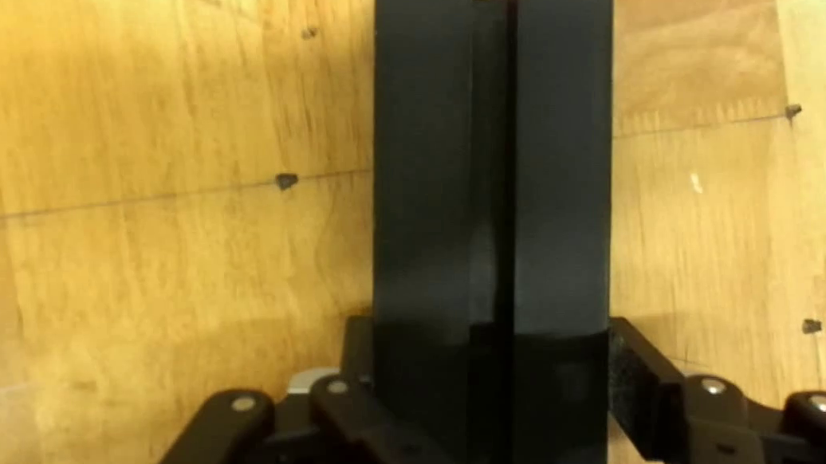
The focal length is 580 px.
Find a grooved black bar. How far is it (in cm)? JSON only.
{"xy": [563, 7], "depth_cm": 14.9}
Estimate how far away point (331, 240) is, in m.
0.17
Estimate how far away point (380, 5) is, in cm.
14.6
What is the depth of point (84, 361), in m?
0.16
